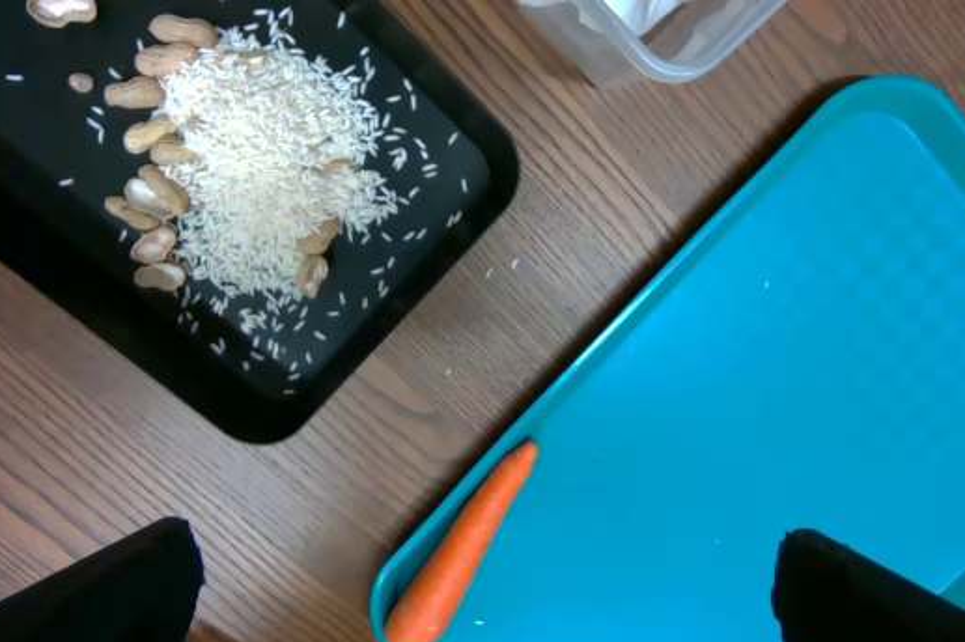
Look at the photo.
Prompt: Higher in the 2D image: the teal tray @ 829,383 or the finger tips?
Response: the teal tray @ 829,383

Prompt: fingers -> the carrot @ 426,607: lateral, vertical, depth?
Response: left: 3.3 cm; down: 19.8 cm; forward: 15.5 cm

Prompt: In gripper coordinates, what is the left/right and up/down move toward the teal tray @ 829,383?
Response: right: 19.3 cm; down: 10.1 cm

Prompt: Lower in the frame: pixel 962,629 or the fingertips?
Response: pixel 962,629

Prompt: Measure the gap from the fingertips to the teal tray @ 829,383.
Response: 31.2 cm

